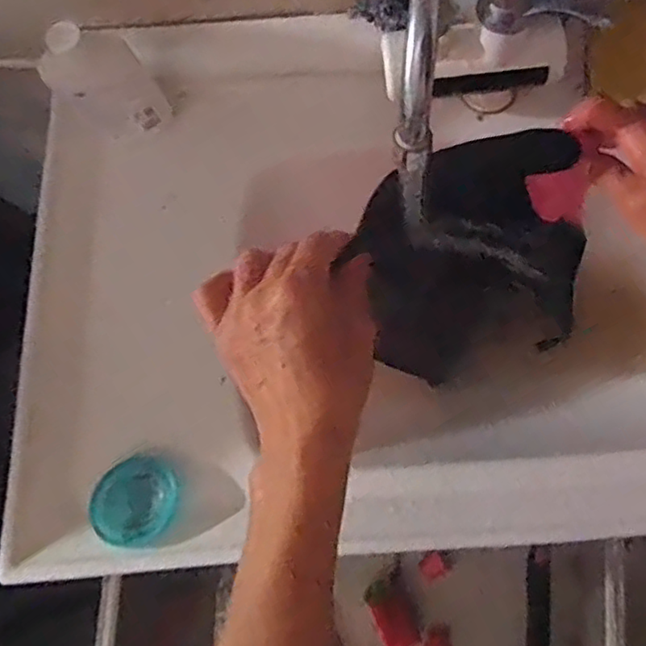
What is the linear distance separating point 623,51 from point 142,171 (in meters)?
0.454

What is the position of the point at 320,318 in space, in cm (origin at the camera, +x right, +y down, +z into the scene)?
(0.1, -0.5, 34.3)

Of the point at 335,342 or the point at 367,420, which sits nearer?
the point at 335,342

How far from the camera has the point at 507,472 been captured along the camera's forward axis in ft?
1.615

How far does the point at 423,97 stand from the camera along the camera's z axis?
332 mm

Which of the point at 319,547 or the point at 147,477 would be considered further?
the point at 147,477

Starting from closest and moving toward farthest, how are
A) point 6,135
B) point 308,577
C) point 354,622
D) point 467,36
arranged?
point 308,577 → point 467,36 → point 6,135 → point 354,622

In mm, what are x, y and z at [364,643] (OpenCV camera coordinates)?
(86, 555, 1208)

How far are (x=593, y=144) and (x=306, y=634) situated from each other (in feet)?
1.014

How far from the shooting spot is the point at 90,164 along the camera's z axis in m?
0.588

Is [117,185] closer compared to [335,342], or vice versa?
[335,342]

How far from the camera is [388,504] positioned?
19.76 inches

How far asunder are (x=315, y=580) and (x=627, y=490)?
11.11 inches

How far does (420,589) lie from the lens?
1.220m

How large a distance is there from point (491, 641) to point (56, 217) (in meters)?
1.036

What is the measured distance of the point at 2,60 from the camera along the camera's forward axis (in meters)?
0.623

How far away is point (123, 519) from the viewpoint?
0.520m

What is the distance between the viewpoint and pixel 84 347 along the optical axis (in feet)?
1.963

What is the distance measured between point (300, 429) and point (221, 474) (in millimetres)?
220

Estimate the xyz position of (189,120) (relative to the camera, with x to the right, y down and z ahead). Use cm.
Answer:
(-12.1, -19.4, 60.6)

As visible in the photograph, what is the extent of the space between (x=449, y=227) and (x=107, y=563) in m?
0.338

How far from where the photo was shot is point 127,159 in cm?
60.2

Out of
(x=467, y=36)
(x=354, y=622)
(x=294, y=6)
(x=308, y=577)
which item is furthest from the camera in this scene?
(x=354, y=622)
